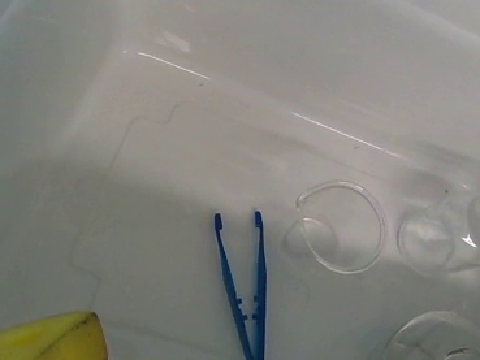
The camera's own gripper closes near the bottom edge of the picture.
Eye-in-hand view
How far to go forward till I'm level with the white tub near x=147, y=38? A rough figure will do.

roughly 25 centimeters

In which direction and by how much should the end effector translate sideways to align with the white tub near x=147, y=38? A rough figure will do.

left: 11 centimeters

